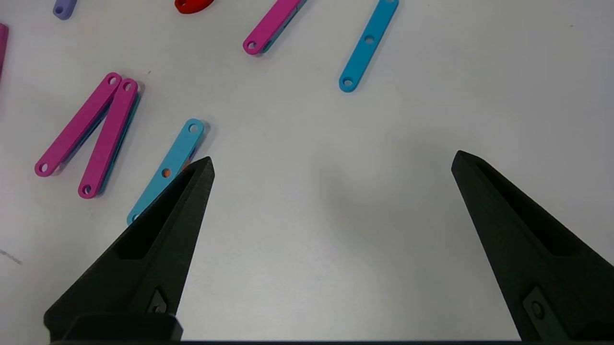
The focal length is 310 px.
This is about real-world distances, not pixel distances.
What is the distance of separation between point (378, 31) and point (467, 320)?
10.68 inches

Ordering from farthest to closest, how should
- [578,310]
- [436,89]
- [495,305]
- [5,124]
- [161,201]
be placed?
[5,124]
[436,89]
[495,305]
[161,201]
[578,310]

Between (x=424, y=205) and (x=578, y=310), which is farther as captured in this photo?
(x=424, y=205)

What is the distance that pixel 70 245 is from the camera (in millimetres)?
304

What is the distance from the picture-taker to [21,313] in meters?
0.294

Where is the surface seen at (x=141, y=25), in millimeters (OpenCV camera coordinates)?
(-190, -171, 350)

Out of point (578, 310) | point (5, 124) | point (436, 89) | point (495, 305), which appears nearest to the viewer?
point (578, 310)

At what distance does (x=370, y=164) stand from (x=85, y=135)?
293mm

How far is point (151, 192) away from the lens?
293 millimetres

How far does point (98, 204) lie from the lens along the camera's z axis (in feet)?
1.015

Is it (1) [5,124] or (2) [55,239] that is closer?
(2) [55,239]

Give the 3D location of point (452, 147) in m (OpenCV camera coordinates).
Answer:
(0.129, -0.026, 0.281)

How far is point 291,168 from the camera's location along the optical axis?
0.964 feet

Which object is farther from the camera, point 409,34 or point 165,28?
point 165,28

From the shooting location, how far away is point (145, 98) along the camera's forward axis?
1.079 ft

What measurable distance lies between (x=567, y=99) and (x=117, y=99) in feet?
1.413

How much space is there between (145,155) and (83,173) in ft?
0.227

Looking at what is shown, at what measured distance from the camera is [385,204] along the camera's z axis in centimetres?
27.7

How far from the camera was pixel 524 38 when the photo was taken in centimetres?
29.5

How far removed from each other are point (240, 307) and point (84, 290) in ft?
0.721

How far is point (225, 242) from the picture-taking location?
286 mm

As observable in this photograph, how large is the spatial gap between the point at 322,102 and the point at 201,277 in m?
0.199

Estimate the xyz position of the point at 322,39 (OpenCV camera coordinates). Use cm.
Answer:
(1.3, -14.1, 32.0)
